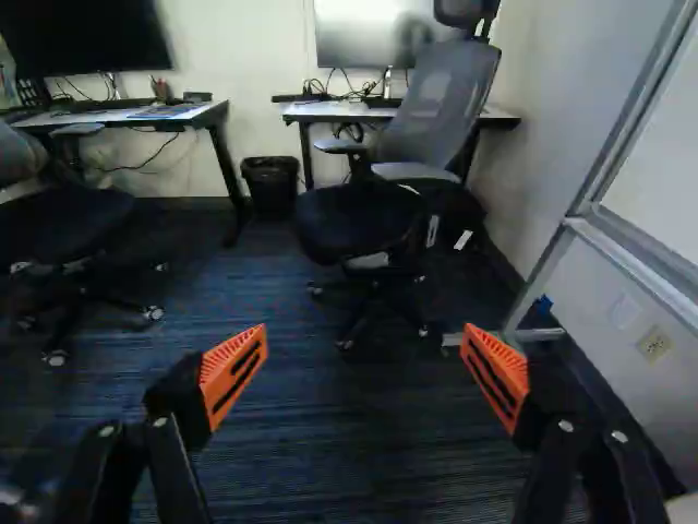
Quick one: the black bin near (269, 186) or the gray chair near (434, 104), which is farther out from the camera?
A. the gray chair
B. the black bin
B.
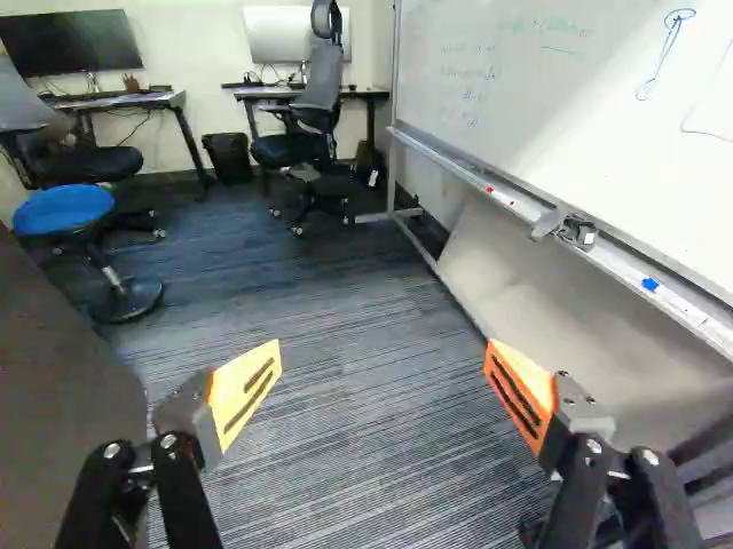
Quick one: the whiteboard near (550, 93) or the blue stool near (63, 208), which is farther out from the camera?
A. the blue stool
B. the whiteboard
A.
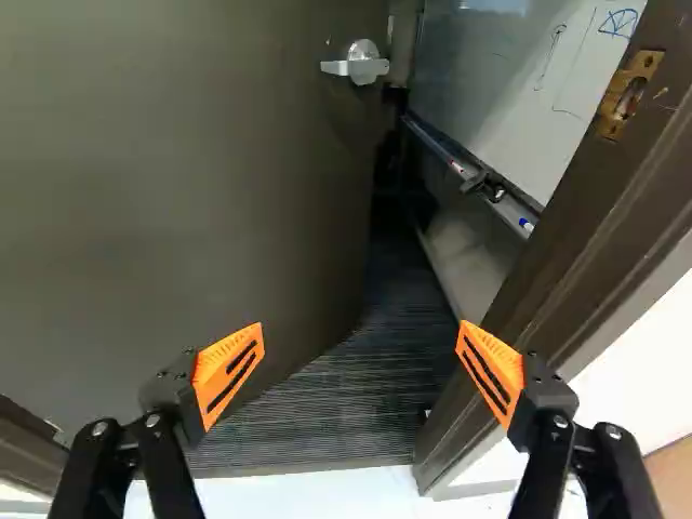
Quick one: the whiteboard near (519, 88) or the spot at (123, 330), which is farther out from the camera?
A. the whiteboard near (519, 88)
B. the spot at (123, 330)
A.
